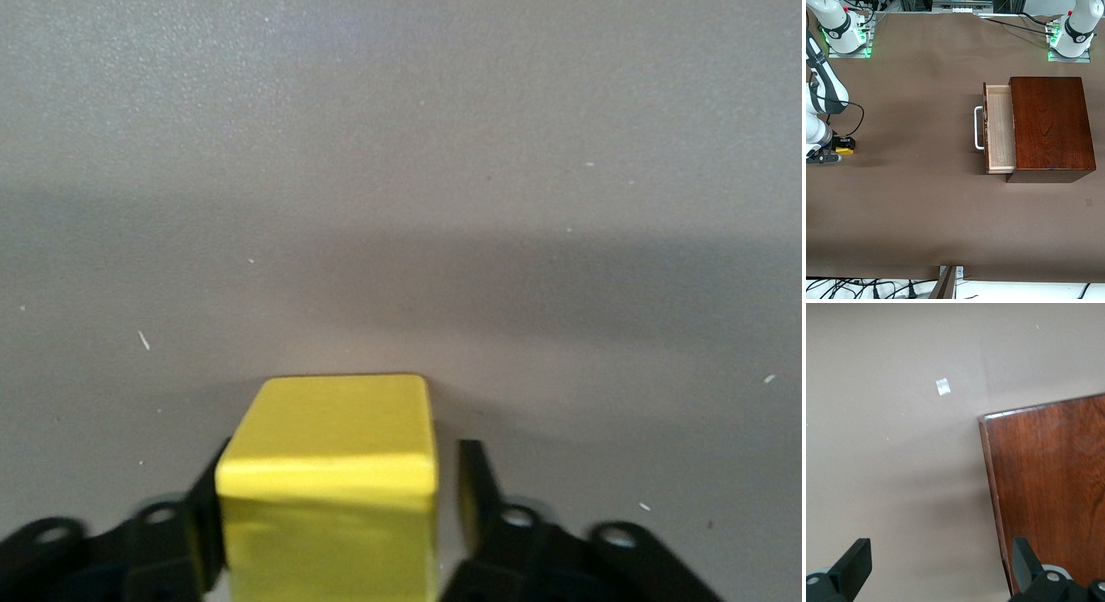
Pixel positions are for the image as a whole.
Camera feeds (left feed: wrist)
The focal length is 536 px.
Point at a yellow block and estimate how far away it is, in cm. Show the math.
Position in the image: (327, 473)
Endpoints: (216, 488), (438, 488)
Span in pixels = 438 - 216 = 222 px
Actual span ≈ 5.0 cm
Depth = focal length · actual span / span in pixels = 536 · 5.0 / 222 = 12.1 cm
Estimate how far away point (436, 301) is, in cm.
16.1
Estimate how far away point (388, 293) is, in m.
0.161
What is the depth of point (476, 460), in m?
0.140
